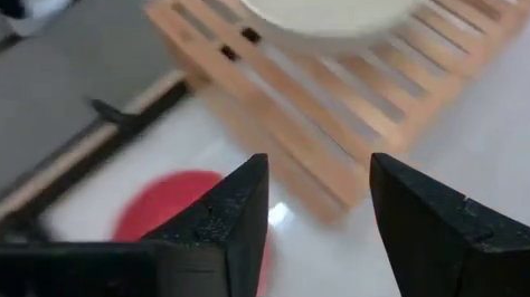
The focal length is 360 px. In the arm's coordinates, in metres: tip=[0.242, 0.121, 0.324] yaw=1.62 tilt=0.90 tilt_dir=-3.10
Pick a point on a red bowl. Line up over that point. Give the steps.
Red bowl: at (167, 199)
Spot straight below the gripper: (297, 288)
Offset right in the image ≈ -0.135 m
Offset up in the image ≈ 0.076 m
Image right, in the arm's axes = (cos(yaw), sin(yaw)) = (cos(1.62), sin(1.62)) = (-0.049, 0.999)
Image up, in the arm's axes = (-sin(yaw), cos(yaw)) = (-0.999, -0.049)
Move = offset right · image right + offset up · image up = -0.135 · (-0.049, 0.999) + 0.076 · (-0.999, -0.049) = (-0.069, -0.139) m
Target = tip + move = (0.242, 0.121) + (-0.069, -0.139) = (0.173, -0.018) m
Distance to move = √((-0.069)² + (-0.139)²) = 0.155 m
Lined up before the move (within 0.02 m)? 0.155 ≥ 0.02, so no
